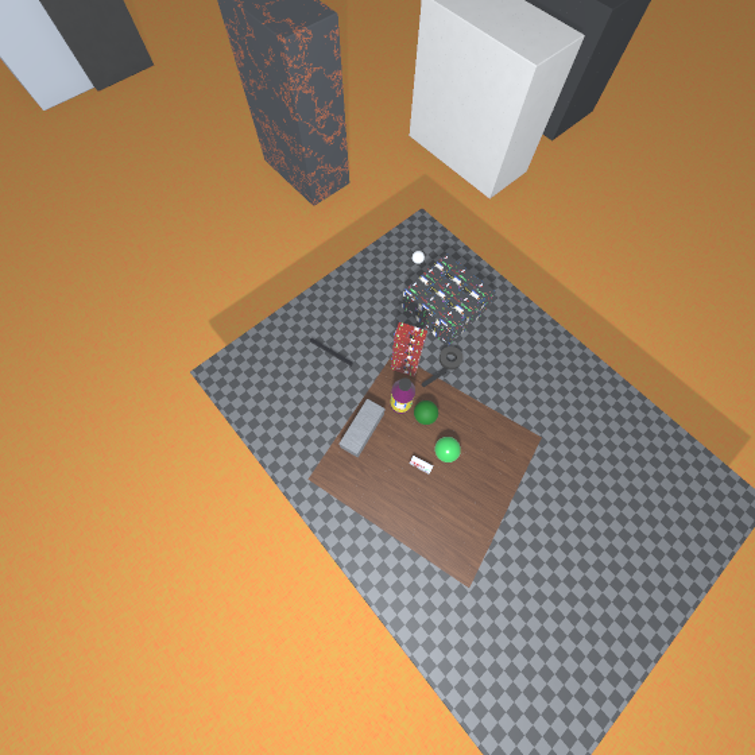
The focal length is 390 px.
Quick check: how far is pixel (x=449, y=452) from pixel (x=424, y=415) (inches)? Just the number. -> 4.5
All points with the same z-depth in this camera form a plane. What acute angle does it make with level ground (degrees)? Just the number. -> 21
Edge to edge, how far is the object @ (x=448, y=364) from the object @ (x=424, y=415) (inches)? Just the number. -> 5.0
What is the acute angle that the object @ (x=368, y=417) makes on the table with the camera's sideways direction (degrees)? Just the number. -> 60
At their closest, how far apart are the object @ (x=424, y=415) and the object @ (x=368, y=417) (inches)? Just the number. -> 3.1
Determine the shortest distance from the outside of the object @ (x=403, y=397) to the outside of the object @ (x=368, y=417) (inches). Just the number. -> 1.0
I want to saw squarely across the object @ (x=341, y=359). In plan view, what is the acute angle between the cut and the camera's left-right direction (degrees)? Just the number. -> 59
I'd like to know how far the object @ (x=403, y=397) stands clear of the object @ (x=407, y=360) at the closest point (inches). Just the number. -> 2.3
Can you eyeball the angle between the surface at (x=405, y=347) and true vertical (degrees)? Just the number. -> 0
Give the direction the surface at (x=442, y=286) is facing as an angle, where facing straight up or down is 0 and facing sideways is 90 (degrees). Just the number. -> 0
